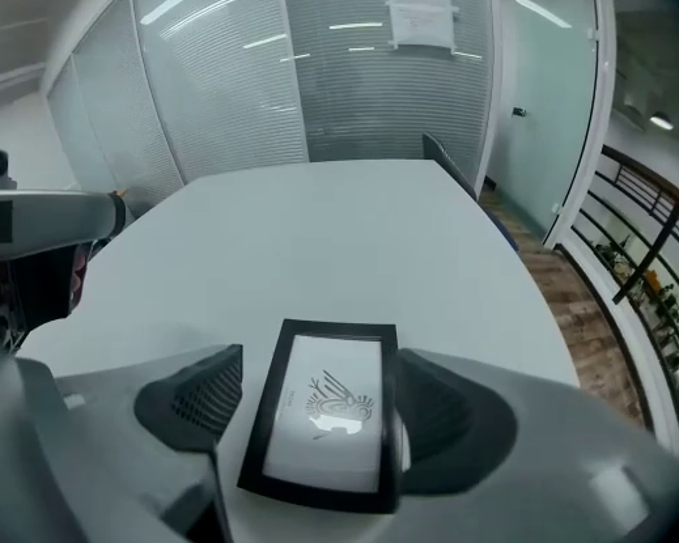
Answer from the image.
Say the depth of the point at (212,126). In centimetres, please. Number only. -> 102.5
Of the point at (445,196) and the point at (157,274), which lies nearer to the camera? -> point at (157,274)
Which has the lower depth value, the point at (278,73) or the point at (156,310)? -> point at (156,310)
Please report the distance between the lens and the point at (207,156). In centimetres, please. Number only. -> 119.5
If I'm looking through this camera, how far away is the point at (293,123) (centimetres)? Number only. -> 103.0
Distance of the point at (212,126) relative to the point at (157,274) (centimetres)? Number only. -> 141.6
